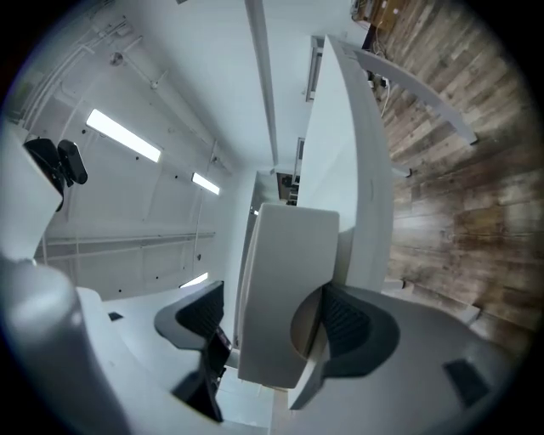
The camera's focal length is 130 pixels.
Question: How far away does the spot at pixel (x=186, y=129) sit from the point where this was shot? (in m)
Answer: That's 2.23 meters.

Question: From where this photo was taken, how far away is the spot at pixel (x=182, y=211)? (in m)
Answer: I'd say 2.92 meters.

Question: Estimate how far the spot at pixel (x=270, y=150) lies from the spot at pixel (x=186, y=129) in the physical scene. (in m)
Answer: Around 2.30 meters, point to point.

Question: Now find how far the spot at pixel (x=212, y=205) is from the spot at pixel (x=182, y=211). (in m)
Answer: Somewhere around 1.31 meters.

Question: Which of the spot at pixel (x=212, y=205) and the spot at pixel (x=203, y=278) is the camera farther from?
Answer: The spot at pixel (x=212, y=205) is more distant.

Question: Can you tell if the spot at pixel (x=270, y=150) is closer to the camera than the spot at pixel (x=156, y=189)?
Answer: Nope.

Question: For this image, is the spot at pixel (x=170, y=209) less than 4 meters away from the camera?
Answer: Yep.

